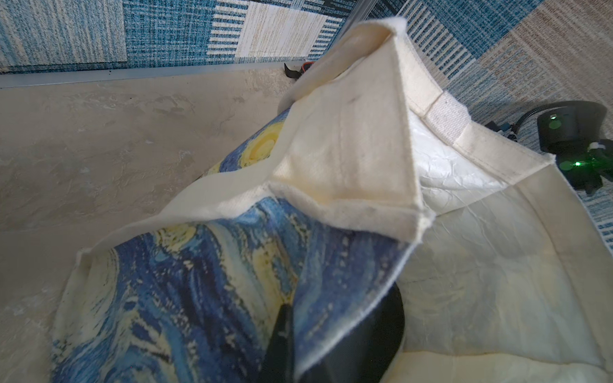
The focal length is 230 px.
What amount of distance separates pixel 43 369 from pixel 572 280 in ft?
1.462

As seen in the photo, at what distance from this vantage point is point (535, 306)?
0.749 feet

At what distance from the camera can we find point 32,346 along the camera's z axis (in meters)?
0.183

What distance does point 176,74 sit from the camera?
38.7cm

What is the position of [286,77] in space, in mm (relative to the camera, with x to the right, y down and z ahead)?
(-49, -256, 543)

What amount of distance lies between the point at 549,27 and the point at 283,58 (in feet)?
1.800

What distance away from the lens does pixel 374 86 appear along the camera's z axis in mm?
91

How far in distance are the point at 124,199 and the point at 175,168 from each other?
69 mm

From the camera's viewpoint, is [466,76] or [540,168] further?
[466,76]

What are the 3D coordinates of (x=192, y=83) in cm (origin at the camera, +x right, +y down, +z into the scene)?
(-19.8, -17.6, 38.9)

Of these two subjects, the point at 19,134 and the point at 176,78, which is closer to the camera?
the point at 19,134

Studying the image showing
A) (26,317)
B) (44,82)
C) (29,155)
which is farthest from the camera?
(44,82)

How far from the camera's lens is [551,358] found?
0.215m

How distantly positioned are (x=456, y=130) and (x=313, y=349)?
0.200 meters

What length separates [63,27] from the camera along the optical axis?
270mm

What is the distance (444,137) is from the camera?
20.2 cm

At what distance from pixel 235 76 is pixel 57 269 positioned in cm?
38.7

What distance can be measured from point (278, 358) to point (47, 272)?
0.266 meters

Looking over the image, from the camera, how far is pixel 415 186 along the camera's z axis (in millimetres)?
66

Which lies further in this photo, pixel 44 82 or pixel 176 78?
pixel 176 78

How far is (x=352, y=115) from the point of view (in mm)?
91

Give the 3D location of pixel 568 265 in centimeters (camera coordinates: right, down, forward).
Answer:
(23.1, 6.1, 22.0)

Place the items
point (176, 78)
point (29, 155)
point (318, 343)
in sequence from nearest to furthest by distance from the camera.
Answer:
point (318, 343), point (29, 155), point (176, 78)
